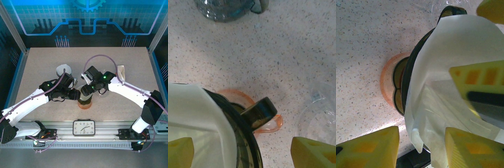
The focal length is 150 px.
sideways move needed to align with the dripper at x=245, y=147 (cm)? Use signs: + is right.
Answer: +0.2
